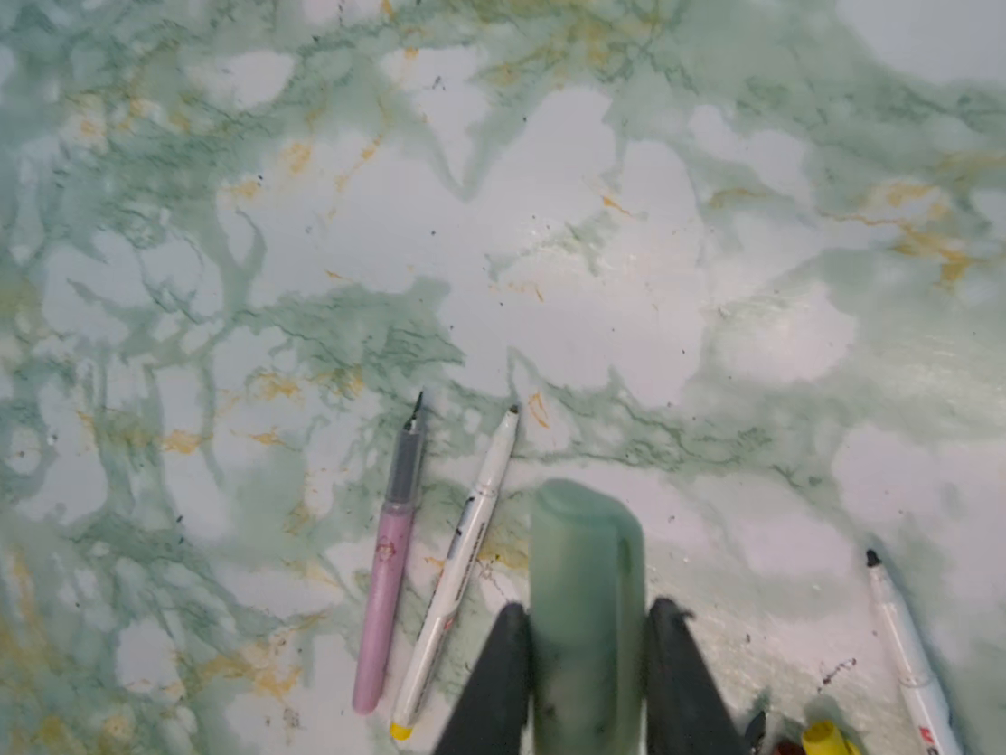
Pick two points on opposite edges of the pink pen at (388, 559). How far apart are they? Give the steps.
Actual size ~ 11.8 cm
Edges: (363, 714), (415, 403)
Size in pixels = sqrt((415 - 363)**2 + (714 - 403)**2) = 315 px
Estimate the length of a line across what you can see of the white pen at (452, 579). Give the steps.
Actual size ~ 13.2 cm
Edges: (397, 740), (513, 406)
Size in pixels = sqrt((513 - 397)**2 + (740 - 406)**2) = 354 px
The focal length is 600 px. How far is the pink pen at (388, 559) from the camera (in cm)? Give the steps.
Distance from the camera = focal length * actual size / size in pixels = 600 * 11.8 / 315 = 22.5 cm
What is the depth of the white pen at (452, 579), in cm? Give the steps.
Distance from the camera = focal length * actual size / size in pixels = 600 * 13.2 / 354 = 22.4 cm
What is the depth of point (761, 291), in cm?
18.4
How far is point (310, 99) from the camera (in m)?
0.25
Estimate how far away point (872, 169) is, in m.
0.17
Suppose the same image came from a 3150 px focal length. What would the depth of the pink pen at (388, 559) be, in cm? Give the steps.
Distance from the camera = focal length * actual size / size in pixels = 3150 * 11.8 / 315 = 118.0 cm
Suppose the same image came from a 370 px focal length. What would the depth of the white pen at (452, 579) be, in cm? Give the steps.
Distance from the camera = focal length * actual size / size in pixels = 370 * 13.2 / 354 = 13.8 cm
